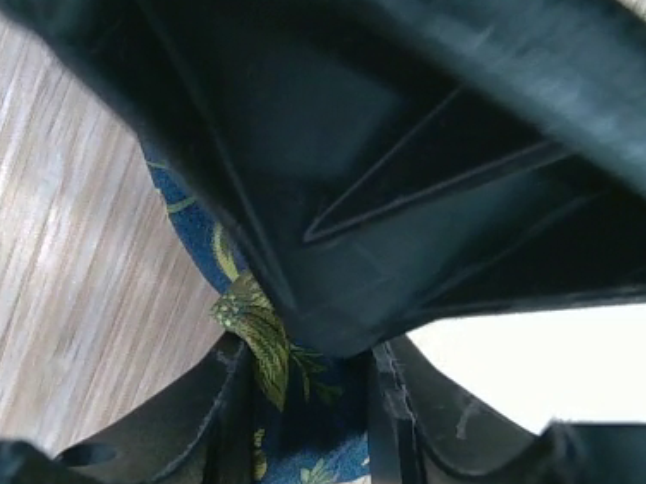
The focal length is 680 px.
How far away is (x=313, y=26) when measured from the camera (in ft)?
0.207

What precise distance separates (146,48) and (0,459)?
4.3 cm

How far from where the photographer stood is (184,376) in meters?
0.103

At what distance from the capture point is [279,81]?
6.9 centimetres

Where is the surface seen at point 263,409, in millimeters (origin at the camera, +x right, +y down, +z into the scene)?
(-11, 31, 123)

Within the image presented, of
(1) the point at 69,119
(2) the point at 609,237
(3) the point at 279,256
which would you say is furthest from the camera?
(1) the point at 69,119

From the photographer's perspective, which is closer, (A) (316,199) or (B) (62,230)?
(A) (316,199)

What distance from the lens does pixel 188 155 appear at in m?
0.074

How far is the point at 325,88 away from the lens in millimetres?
69

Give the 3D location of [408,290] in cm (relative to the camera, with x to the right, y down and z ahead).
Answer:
(1.2, 0.7, 9.6)

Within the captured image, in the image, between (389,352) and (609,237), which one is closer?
(609,237)

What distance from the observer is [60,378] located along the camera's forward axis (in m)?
0.154

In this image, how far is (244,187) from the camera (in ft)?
0.272

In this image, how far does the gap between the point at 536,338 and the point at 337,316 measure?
69 millimetres

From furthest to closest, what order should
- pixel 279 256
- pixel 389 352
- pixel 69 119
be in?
1. pixel 69 119
2. pixel 389 352
3. pixel 279 256

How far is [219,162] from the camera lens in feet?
0.258

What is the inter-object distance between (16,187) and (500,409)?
0.393 feet

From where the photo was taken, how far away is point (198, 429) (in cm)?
8.2

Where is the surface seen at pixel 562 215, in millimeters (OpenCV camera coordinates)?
(28, -3, 79)

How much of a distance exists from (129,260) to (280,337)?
0.046 m

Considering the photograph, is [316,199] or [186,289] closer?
[316,199]

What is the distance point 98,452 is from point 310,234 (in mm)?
36

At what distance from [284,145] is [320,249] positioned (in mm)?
19
